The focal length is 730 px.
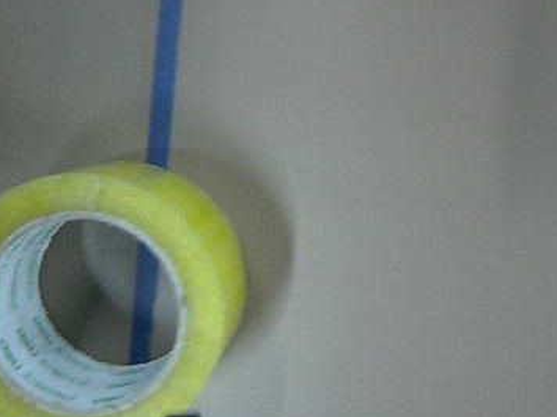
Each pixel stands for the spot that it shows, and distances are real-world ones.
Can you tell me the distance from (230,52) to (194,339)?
4.81 inches

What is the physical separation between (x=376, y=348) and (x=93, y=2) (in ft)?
0.651

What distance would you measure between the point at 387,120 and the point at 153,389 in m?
0.147

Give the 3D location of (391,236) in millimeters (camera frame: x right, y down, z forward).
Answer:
(50, 13, 325)

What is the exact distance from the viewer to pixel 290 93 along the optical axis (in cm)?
32.0

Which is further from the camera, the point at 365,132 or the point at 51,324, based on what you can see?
the point at 51,324

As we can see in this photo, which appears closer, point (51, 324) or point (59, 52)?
point (59, 52)

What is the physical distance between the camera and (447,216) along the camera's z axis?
1.052 feet

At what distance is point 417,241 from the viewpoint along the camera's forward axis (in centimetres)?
32.4

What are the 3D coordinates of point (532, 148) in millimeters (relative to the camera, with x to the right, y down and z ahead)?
(112, -26, 311)

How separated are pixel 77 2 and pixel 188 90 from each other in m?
0.060

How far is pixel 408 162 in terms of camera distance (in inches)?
12.54

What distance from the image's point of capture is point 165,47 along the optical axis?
32.3cm

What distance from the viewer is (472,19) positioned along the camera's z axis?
304mm

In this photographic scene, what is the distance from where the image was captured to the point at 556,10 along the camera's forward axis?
0.299 m

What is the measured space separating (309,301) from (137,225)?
0.090m

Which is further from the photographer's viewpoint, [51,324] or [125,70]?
[51,324]

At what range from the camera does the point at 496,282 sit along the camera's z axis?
323mm

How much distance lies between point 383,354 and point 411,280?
0.037 metres

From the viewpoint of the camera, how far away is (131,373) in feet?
1.117

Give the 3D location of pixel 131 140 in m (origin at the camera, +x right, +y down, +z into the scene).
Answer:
(-0.065, -0.030, 0.332)
